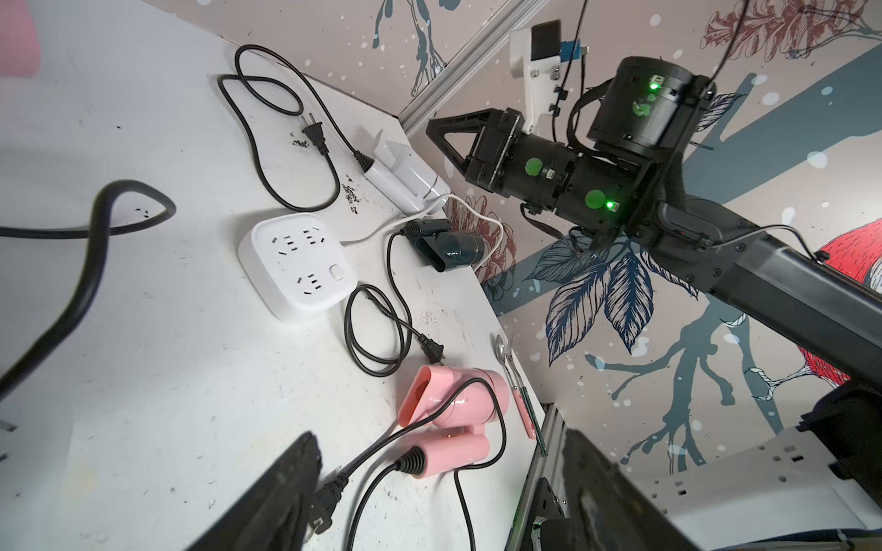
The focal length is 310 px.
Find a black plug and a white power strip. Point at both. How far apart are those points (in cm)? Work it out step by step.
Black plug: pixel (313, 131), depth ≈ 43.9 cm
White power strip: pixel (292, 257), depth ≈ 29.7 cm
Offset across the image ≈ 17.7 cm
Depth offset = 43.9 - 29.7 = 14.2 cm
Distance = √(offset across the image² + depth offset²) = √(17.7² + 14.2²) = 22.7 cm
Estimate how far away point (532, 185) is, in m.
0.282
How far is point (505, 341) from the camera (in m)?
0.649
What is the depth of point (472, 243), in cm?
57.5
